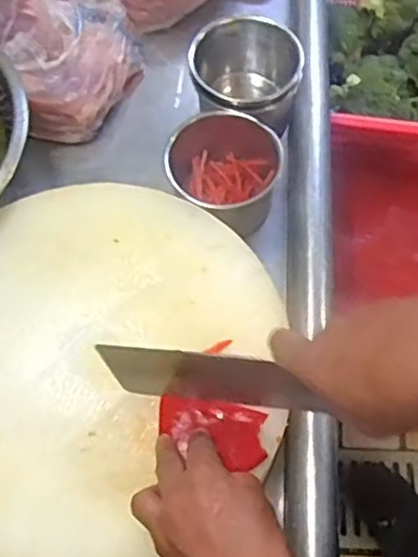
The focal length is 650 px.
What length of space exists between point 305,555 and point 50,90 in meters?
0.534

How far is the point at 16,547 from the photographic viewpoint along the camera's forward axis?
20.12 inches

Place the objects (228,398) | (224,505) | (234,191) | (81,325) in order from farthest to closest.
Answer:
(234,191) > (81,325) > (228,398) > (224,505)

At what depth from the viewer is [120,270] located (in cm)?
62.1

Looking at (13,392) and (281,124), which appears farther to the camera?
(281,124)

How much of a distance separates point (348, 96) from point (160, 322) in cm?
51.2

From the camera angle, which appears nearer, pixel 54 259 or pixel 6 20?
pixel 54 259

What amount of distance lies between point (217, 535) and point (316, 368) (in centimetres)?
12.4

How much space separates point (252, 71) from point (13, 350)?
424mm

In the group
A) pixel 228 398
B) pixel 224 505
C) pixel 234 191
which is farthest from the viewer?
pixel 234 191

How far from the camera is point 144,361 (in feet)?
1.698

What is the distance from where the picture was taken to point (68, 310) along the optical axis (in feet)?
1.994

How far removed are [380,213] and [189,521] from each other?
662mm

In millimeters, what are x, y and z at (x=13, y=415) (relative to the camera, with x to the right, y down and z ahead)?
(-166, 116, 565)

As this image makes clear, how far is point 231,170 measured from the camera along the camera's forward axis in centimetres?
71.2

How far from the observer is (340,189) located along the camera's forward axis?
3.233ft

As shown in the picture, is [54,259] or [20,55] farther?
[20,55]

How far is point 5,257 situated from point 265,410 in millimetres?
282

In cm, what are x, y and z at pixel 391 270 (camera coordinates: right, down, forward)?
(26.9, -1.3, 95.8)

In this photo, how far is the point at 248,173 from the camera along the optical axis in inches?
27.76

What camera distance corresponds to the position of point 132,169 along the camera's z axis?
75.3cm

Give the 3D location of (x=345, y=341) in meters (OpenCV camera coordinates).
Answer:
(0.086, 0.040, 0.413)

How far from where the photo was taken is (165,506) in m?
0.443
